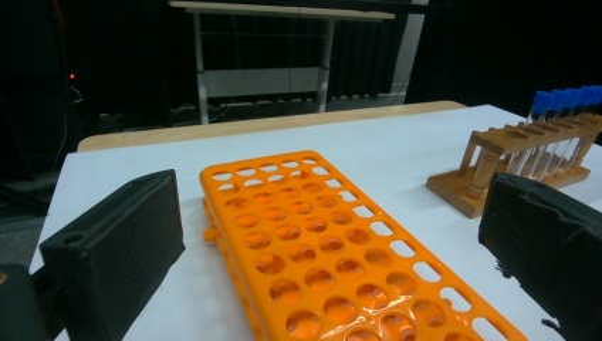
The direct distance between the empty orange tube rack @ x=334, y=249 and the wooden rack @ x=497, y=141 works out to 0.20 meters.
Taking depth into account, pixel x=57, y=97 and pixel x=125, y=210 are 1.43 meters apart.
Pixel x=261, y=26 lies at roughly 1.95 meters from the camera.
Of the pair pixel x=68, y=213 and the empty orange tube rack @ x=334, y=249, the one farther out is pixel x=68, y=213.
The picture puts the wooden rack @ x=497, y=141 at a depth of 0.30 meters.
The depth of pixel x=53, y=165 exceeds that of pixel x=125, y=210 by 1.17 meters.
